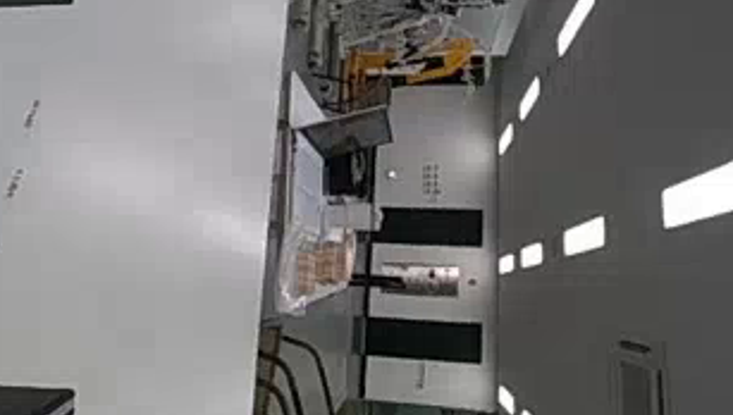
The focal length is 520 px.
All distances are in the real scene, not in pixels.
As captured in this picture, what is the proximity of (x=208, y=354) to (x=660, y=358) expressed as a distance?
3971 mm

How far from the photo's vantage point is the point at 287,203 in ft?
4.034

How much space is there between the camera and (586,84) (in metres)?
5.521

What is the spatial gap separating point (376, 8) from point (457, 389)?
7.746m

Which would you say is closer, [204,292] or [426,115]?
[204,292]

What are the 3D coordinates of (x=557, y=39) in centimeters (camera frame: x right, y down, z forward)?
(239.1, -212.8, 666.1)

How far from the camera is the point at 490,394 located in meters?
10.288

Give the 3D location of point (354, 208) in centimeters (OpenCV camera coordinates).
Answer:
(-4.3, 0.3, 172.3)

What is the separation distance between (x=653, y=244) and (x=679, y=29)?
150.3 cm

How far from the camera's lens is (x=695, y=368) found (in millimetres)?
3290

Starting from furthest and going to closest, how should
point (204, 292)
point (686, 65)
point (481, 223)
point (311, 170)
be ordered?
point (481, 223) → point (686, 65) → point (311, 170) → point (204, 292)

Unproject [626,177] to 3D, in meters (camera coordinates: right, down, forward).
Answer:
(2.133, -0.250, 4.433)

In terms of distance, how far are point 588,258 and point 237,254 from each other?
5278mm

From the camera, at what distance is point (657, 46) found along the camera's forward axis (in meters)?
3.930

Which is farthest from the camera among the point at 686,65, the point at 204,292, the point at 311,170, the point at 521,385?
the point at 521,385

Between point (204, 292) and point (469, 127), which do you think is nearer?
point (204, 292)

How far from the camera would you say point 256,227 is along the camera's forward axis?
650mm

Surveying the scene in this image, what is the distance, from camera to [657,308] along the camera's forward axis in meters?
3.808

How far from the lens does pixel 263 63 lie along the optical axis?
67.0 centimetres

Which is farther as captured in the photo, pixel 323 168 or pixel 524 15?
pixel 524 15

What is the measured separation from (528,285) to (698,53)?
497.8 cm

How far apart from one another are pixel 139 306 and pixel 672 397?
4.020m

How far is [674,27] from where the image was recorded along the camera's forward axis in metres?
3.664
